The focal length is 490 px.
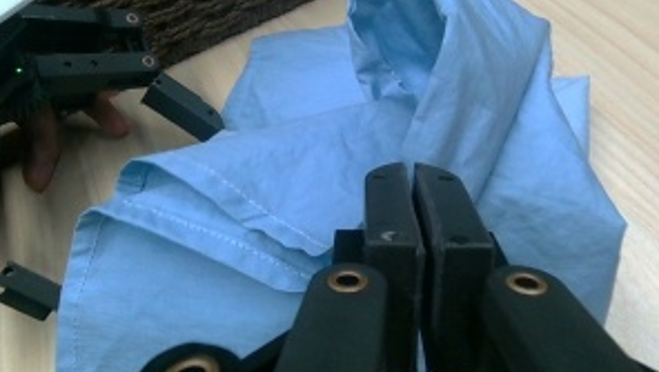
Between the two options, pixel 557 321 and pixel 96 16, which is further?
pixel 96 16

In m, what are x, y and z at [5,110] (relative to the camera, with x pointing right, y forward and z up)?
(-0.130, 0.201, 0.031)

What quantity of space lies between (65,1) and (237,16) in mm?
90

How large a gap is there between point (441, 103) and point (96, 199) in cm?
19.2

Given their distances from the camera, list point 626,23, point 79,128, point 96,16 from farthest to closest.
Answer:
1. point 79,128
2. point 626,23
3. point 96,16

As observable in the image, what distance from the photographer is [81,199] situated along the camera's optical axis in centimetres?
25.3

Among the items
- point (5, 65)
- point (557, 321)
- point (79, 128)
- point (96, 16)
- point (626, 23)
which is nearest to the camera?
point (557, 321)

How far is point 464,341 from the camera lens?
76 mm

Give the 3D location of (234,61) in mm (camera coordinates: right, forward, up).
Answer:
(-57, 293, 75)

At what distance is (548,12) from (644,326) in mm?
180

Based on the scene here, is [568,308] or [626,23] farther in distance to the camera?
[626,23]

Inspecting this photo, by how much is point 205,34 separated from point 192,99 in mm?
74

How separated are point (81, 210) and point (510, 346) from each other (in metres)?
0.239

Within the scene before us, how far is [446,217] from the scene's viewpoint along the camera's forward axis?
0.268 feet

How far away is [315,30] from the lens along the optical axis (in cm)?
28.6

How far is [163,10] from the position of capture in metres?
0.273

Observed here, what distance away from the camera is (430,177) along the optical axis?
9.9 cm

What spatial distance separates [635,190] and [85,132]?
0.282 metres

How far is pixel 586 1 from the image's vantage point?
26.5 centimetres

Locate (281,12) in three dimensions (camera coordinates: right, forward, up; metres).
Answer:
(-0.030, 0.306, 0.111)

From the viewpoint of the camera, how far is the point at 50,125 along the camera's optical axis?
259mm

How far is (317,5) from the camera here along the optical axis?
309mm

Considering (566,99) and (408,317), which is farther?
(566,99)
